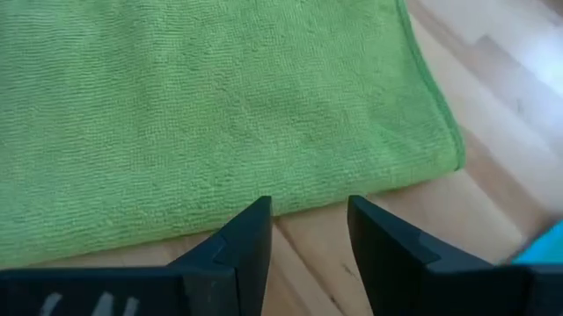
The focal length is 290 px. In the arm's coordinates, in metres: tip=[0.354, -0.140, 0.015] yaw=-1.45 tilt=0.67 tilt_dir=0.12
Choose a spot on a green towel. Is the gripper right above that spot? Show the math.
Green towel: at (190, 105)
Where the gripper would land: (308, 214)
Offset right in the image ≈ -0.059 m
Offset up in the image ≈ 0.053 m
Image right, in the arm's axes = (cos(yaw), sin(yaw)) = (cos(-1.45), sin(-1.45)) = (0.121, -0.993)
Image up, in the arm's axes = (-sin(yaw), cos(yaw)) = (0.993, 0.121)
Move = offset right × image right + offset up × image up = -0.059 × (0.121, -0.993) + 0.053 × (0.993, 0.121) = (0.045, 0.065) m
Target = tip + move = (0.354, -0.140) + (0.045, 0.065) = (0.399, -0.075) m
Distance to move = √(0.045² + 0.065²) = 0.079 m
Lined up (within 0.02 m)? 0.079 ≥ 0.02, so no
